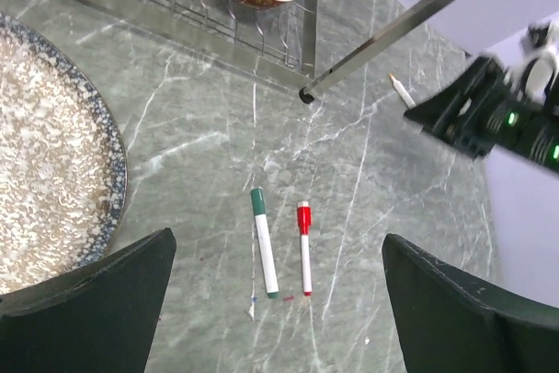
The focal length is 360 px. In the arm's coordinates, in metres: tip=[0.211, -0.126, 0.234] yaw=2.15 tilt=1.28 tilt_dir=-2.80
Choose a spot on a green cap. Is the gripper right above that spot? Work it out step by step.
Green cap: at (258, 198)
Going straight down, the gripper lands at: (131, 278)
Offset right in the image ≈ 0.123 m
Offset up in the image ≈ 0.098 m
Image right, in the arm's axes = (cos(yaw), sin(yaw)) = (cos(2.15), sin(2.15)) = (-0.547, 0.837)
Image up, in the arm's axes = (-sin(yaw), cos(yaw)) = (-0.837, -0.547)
Move = offset right * image right + offset up * image up = 0.123 * (-0.547, 0.837) + 0.098 * (-0.837, -0.547) = (-0.149, 0.049) m
Target = tip + move = (0.211, -0.126) + (-0.149, 0.049) = (0.062, -0.077) m
Distance to move = sqrt((-0.149)^2 + 0.049^2) = 0.157 m
Lined up (within 0.02 m)? 0.157 >= 0.02, so no
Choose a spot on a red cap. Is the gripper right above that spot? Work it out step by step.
Red cap: at (303, 217)
Going straight down, the gripper lands at: (131, 278)
Offset right in the image ≈ 0.186 m
Offset up in the image ≈ 0.086 m
Image right, in the arm's axes = (cos(yaw), sin(yaw)) = (cos(2.15), sin(2.15)) = (-0.547, 0.837)
Image up, in the arm's axes = (-sin(yaw), cos(yaw)) = (-0.837, -0.547)
Move = offset right * image right + offset up * image up = 0.186 * (-0.547, 0.837) + 0.086 * (-0.837, -0.547) = (-0.174, 0.109) m
Target = tip + move = (0.211, -0.126) + (-0.174, 0.109) = (0.037, -0.017) m
Distance to move = sqrt((-0.174)^2 + 0.109^2) = 0.205 m
Lined up (within 0.02 m)? 0.205 >= 0.02, so no
